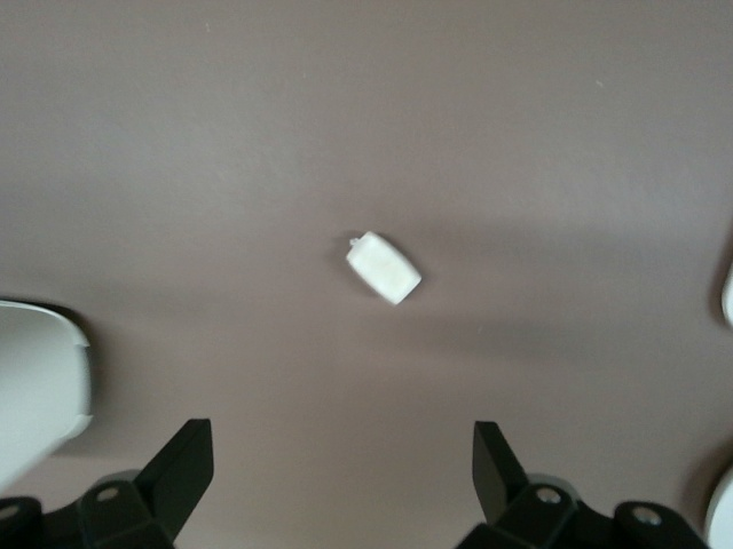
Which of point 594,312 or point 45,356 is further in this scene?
point 594,312

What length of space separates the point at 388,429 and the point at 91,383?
29.6cm

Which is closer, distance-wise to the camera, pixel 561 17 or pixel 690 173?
pixel 561 17

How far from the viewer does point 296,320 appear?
0.422 meters

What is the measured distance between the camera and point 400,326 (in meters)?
0.425

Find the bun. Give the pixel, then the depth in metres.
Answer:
[384,269], 0.380 metres

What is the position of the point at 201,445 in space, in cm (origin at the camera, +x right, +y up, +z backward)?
(-5.4, -5.3, -14.1)

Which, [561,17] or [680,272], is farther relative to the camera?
[680,272]

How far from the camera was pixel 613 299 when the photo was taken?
0.423 m

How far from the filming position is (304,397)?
436 millimetres

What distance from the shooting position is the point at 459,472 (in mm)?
454

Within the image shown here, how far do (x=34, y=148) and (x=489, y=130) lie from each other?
0.403m

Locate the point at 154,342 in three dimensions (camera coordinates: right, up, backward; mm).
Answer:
(-207, -61, -423)

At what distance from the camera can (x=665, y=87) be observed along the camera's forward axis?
389mm

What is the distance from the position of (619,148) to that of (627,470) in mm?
326

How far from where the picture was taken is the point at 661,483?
0.460 m

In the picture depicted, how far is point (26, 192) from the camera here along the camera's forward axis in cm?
39.6

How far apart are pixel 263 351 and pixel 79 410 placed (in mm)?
185
